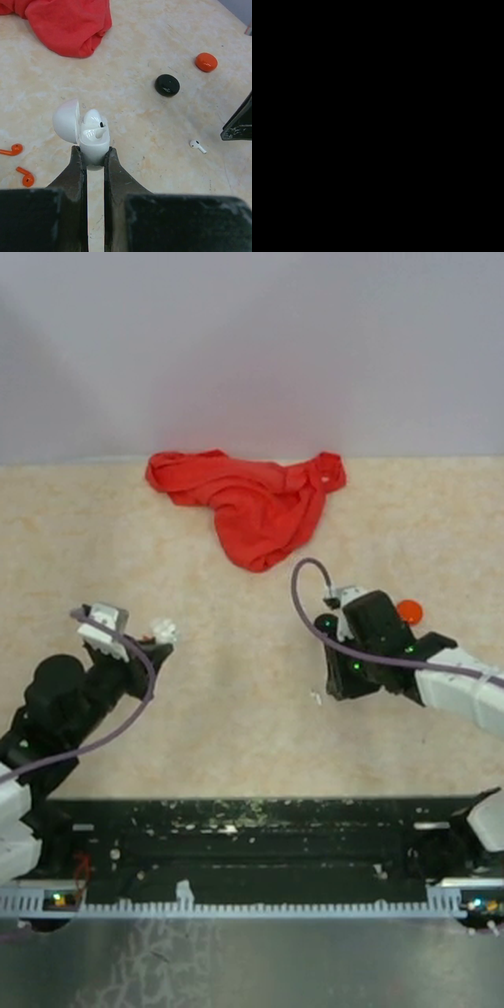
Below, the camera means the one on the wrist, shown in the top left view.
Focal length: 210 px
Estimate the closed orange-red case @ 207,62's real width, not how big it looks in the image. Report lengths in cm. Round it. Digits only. 5
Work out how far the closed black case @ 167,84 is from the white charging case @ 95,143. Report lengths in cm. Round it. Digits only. 31
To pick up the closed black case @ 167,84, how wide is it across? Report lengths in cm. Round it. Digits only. 5
